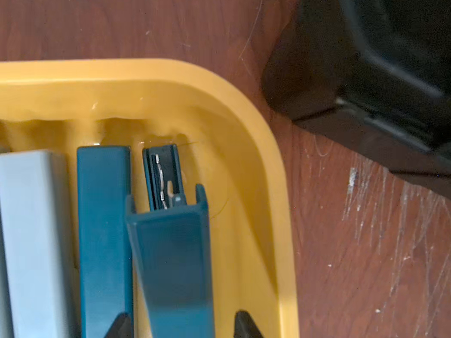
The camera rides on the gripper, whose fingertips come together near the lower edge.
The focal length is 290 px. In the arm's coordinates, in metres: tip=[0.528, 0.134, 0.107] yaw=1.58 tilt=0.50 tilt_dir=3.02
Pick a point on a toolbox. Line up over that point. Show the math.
Toolbox: pixel (175, 291)
Spot straight below the gripper: (184, 298)
Offset right in the picture: about -0.004 m
Offset up in the picture: about 0.003 m
Picture right, in the arm's axes = (cos(yaw), sin(yaw)) = (cos(1.58), sin(1.58)) = (-0.009, 1.000)
Picture up, in the arm's axes = (-sin(yaw), cos(yaw)) = (-1.000, -0.009)
Move = offset right * picture right + offset up * picture up = -0.004 * (-0.009, 1.000) + 0.003 * (-1.000, -0.009) = (-0.003, -0.004) m
New position = tip + move = (0.528, 0.134) + (-0.003, -0.004) = (0.525, 0.130) m
Length of the move = sqrt((-0.003)^2 + (-0.004)^2) = 0.005 m
Lined up to begin with (within 0.02 m)? 0.005 < 0.02, so yes
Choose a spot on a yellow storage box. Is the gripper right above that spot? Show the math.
Yellow storage box: pixel (54, 82)
Spot straight below the gripper: (184, 298)
Offset right in the picture: about -0.051 m
Offset up in the picture: about 0.081 m
Picture right, in the arm's axes = (cos(yaw), sin(yaw)) = (cos(1.58), sin(1.58)) = (-0.009, 1.000)
Picture up, in the arm's axes = (-sin(yaw), cos(yaw)) = (-1.000, -0.009)
Move = offset right * picture right + offset up * picture up = -0.051 * (-0.009, 1.000) + 0.081 * (-1.000, -0.009) = (-0.081, -0.052) m
New position = tip + move = (0.528, 0.134) + (-0.081, -0.052) = (0.447, 0.082) m
Length of the move = sqrt((-0.081)^2 + (-0.052)^2) = 0.096 m
Lined up (within 0.02 m)? 0.096 >= 0.02, so no
